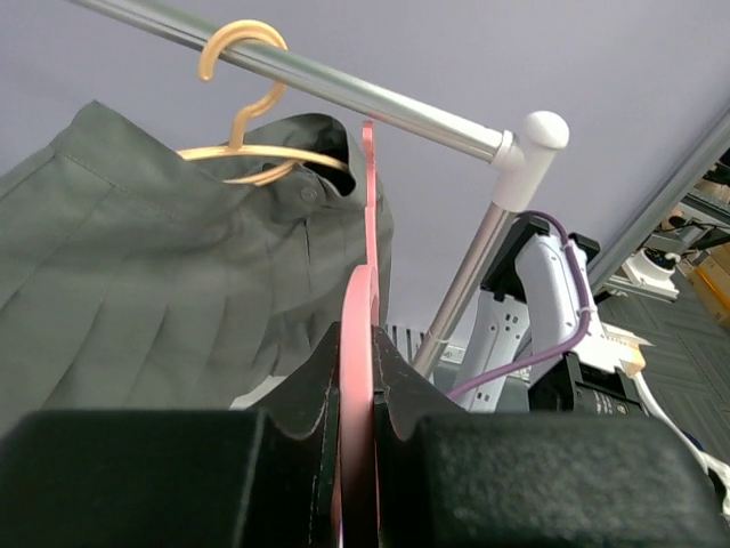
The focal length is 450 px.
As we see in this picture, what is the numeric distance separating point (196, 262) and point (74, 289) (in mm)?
94

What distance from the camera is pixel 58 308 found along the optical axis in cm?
28.8

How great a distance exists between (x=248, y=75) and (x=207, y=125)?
0.320ft

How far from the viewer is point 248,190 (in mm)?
356

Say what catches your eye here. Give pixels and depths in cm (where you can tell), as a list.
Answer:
- grey pleated skirt (137, 274): 32.2 cm
- metal rail (376, 97): 28.6 cm
- pink plastic hanger (367, 216)
- beige hanger (245, 31)

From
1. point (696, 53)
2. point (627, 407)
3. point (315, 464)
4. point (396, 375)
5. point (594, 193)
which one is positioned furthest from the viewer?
point (594, 193)

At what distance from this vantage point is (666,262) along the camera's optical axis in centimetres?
130.3

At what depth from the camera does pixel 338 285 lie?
1.551 feet

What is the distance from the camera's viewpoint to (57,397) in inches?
12.80

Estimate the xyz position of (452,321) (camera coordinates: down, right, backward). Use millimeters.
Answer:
(37, 74, -383)

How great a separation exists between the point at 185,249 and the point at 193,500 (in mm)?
344

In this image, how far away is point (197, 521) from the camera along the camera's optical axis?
0.097ft

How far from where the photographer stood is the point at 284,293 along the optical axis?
0.44m

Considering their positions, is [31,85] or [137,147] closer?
[137,147]

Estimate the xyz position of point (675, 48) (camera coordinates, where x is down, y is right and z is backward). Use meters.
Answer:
(-0.289, 0.389, -0.553)

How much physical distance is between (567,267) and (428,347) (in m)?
0.18

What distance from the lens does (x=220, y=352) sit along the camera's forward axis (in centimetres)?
43.0

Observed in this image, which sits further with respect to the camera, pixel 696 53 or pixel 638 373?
pixel 638 373
